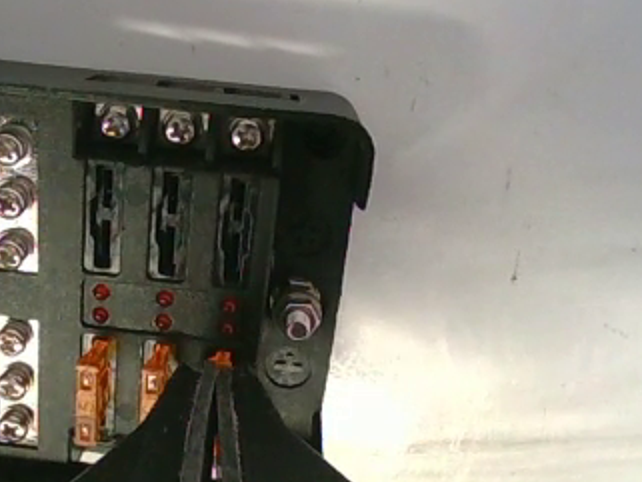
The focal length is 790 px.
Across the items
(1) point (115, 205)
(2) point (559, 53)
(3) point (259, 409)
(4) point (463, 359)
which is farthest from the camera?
(4) point (463, 359)

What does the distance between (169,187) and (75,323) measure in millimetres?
33

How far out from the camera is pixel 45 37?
0.499 ft

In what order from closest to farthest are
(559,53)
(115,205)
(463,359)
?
1. (115,205)
2. (559,53)
3. (463,359)

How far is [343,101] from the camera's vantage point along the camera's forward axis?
0.492 feet

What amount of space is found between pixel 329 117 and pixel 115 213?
0.138 ft

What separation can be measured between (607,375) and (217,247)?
0.10 metres

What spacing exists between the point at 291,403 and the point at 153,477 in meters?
0.08

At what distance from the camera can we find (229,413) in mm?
111

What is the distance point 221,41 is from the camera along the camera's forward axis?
6.07 inches

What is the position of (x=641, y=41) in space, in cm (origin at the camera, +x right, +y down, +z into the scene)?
(6.0, -3.8, 15.9)

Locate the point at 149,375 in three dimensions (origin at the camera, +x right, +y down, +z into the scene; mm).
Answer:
(-32, 25, 144)

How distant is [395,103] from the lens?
0.16 metres

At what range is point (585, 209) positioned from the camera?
17.0cm

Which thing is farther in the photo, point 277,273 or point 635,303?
point 635,303

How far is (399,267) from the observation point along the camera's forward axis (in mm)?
172

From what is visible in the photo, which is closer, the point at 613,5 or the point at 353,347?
the point at 613,5

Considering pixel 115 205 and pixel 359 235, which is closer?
pixel 115 205

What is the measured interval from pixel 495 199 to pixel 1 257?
0.326 ft

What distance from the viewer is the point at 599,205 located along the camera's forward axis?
16.9cm

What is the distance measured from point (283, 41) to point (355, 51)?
0.01 metres

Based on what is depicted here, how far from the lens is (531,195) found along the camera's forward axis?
16.8 centimetres

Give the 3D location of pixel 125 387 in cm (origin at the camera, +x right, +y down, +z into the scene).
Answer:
(-3.9, 2.9, 15.0)
